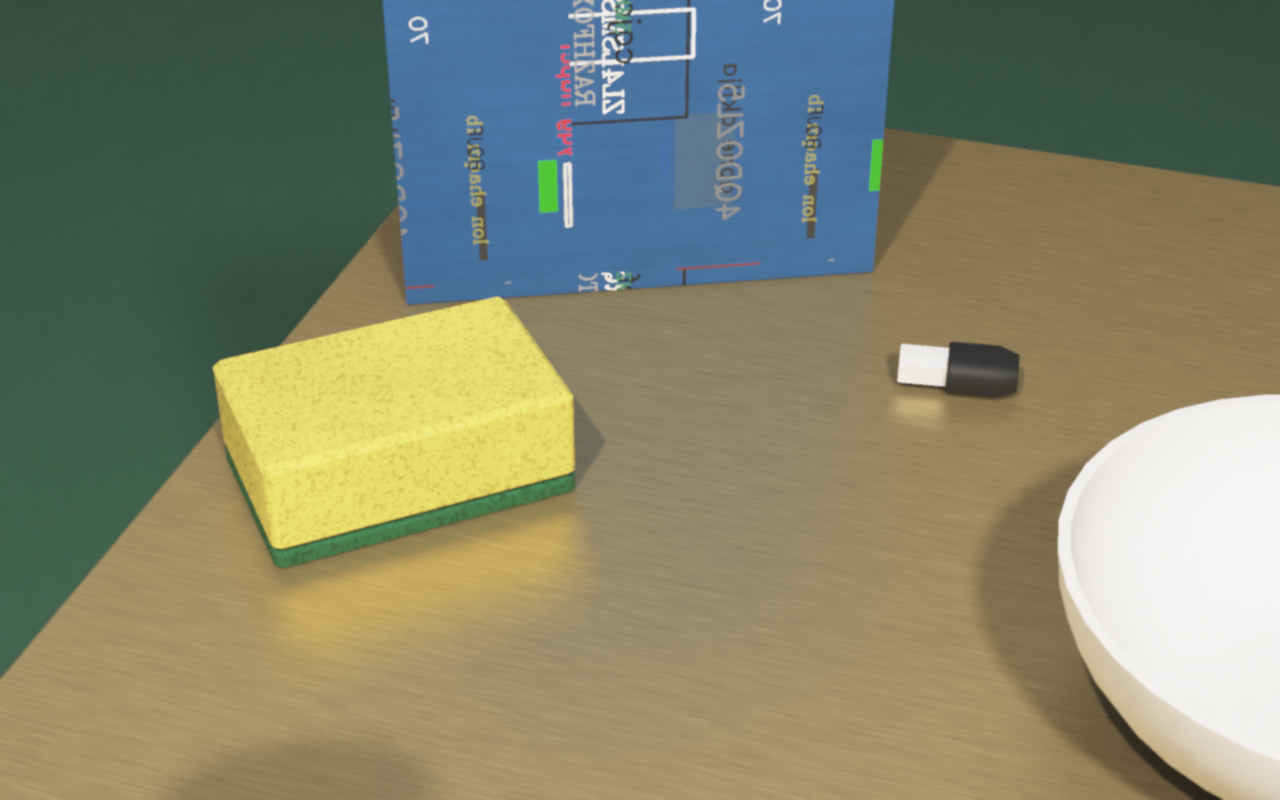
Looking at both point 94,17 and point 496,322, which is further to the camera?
point 94,17

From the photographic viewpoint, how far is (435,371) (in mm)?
582

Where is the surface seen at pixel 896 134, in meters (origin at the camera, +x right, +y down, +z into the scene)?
(0.098, -0.101, 0.774)

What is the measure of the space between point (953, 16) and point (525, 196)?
1.81 metres

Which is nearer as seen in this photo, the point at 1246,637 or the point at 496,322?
the point at 1246,637

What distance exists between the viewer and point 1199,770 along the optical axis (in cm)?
45.8

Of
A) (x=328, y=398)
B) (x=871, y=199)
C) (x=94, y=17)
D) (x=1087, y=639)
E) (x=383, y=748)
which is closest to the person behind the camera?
(x=1087, y=639)

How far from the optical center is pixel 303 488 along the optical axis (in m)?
0.55

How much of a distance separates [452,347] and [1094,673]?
21.3 centimetres

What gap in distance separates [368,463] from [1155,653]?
21.6cm

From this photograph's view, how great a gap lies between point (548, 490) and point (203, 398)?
1209 millimetres

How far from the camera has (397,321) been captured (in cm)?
60.3

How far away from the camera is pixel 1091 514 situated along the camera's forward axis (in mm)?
523

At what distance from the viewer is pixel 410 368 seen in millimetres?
583

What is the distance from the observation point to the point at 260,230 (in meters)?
1.98

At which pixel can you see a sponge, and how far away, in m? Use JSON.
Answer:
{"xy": [394, 429], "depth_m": 0.559}

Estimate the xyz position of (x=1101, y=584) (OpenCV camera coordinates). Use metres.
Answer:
(0.119, 0.048, 0.523)

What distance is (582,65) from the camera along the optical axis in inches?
24.89
